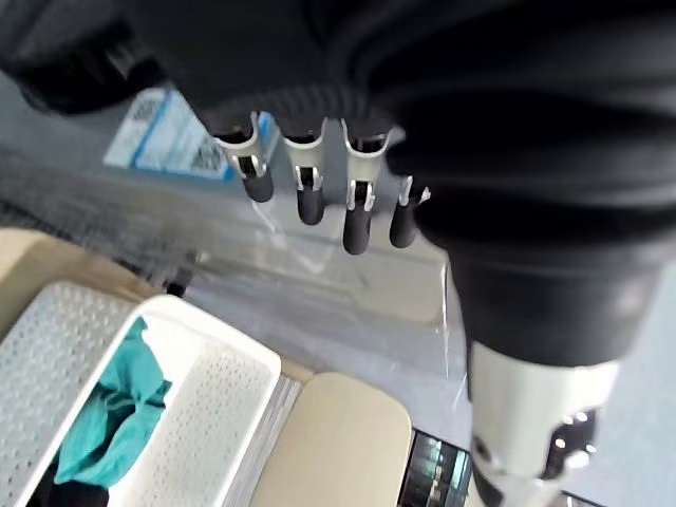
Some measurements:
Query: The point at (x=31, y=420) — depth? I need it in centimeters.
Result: 23.8 centimeters
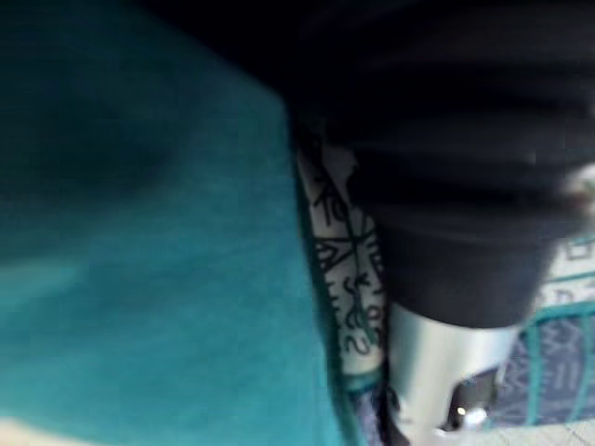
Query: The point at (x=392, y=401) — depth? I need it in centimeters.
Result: 7.4 centimeters
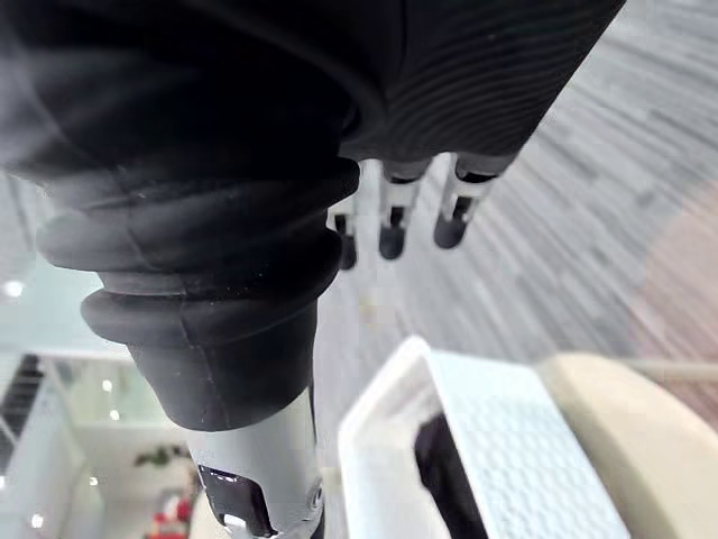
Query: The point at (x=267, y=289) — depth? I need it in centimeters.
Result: 5.8 centimeters
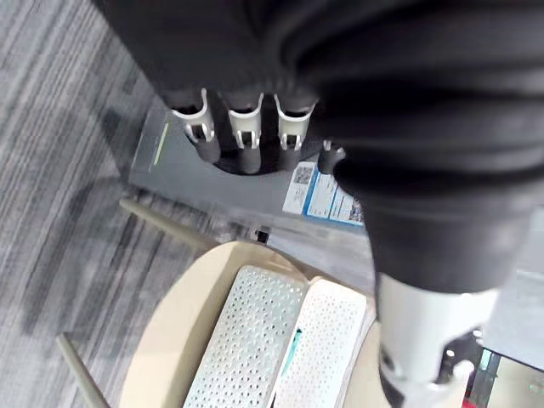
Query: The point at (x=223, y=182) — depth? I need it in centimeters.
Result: 41.0 centimeters
